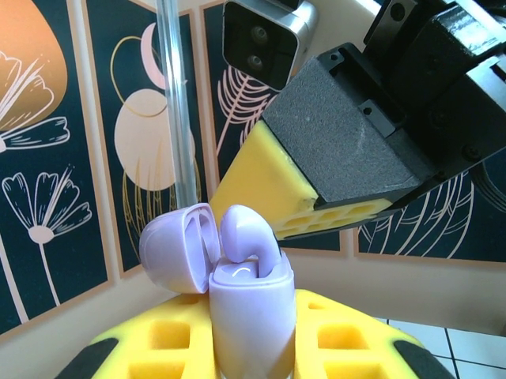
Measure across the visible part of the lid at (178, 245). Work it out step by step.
Physical size ≈ 2.1 cm
Opposite edges: (171, 211), (189, 293)
Size in the image = sqrt((189 - 171)^2 + (293 - 211)^2) = 84 px
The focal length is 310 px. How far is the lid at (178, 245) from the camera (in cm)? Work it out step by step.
Depth = focal length * physical size / size in the image = 310 * 2.1 / 84 = 7.8 cm
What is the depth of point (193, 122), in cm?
84.3
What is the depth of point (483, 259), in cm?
61.0
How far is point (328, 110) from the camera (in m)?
0.105
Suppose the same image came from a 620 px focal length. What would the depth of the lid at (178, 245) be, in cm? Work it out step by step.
Depth = focal length * physical size / size in the image = 620 * 2.1 / 84 = 15.5 cm
